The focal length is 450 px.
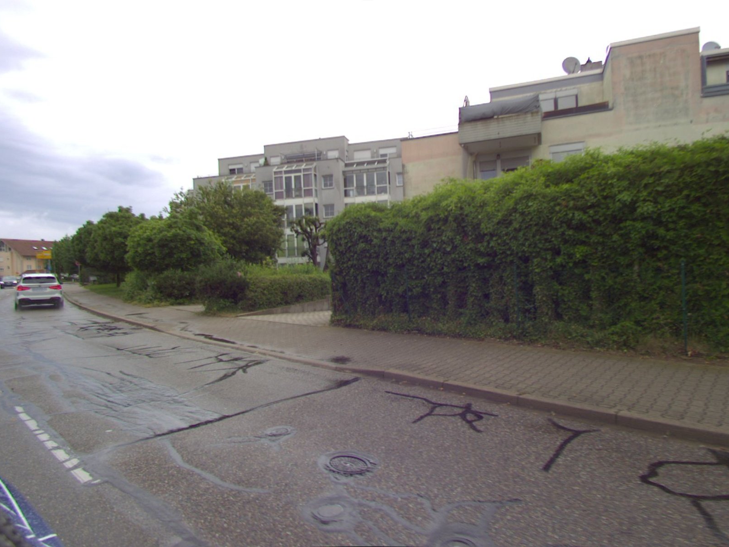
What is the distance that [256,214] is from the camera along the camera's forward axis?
31298 millimetres

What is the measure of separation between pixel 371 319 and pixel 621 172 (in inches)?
224

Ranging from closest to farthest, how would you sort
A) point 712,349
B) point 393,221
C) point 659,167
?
point 712,349, point 659,167, point 393,221

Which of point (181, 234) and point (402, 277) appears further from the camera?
point (181, 234)

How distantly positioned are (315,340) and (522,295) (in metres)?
4.25

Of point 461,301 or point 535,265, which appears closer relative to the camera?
point 535,265

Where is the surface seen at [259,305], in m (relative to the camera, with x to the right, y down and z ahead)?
(-3.59, 1.05, 15.64)

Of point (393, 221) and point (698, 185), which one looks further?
point (393, 221)

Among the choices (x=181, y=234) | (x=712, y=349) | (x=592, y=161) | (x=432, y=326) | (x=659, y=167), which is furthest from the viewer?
(x=181, y=234)

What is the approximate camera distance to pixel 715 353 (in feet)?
19.8

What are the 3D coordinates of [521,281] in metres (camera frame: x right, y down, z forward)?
(2.72, 0.14, 7.86)

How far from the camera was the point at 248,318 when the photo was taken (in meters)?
14.3

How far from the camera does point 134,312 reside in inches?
732

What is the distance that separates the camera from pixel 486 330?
27.3 feet

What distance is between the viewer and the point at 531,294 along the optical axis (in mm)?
8326

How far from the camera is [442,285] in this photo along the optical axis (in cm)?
928

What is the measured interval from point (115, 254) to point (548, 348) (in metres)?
25.8

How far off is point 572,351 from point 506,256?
2.02m

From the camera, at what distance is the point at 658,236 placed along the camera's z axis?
21.9 ft

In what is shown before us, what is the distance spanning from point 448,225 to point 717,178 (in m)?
4.28

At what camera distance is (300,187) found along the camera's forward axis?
141 feet

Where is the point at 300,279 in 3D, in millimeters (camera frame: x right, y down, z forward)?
(-2579, 214, 18200)

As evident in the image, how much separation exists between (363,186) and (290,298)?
91.5 feet
